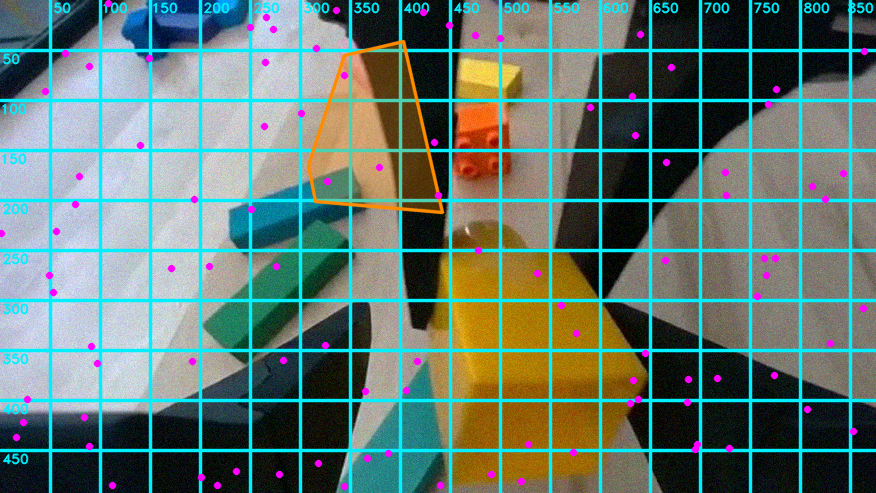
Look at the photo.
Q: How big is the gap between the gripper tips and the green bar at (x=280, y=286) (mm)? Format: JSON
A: {"value_mm": 130}
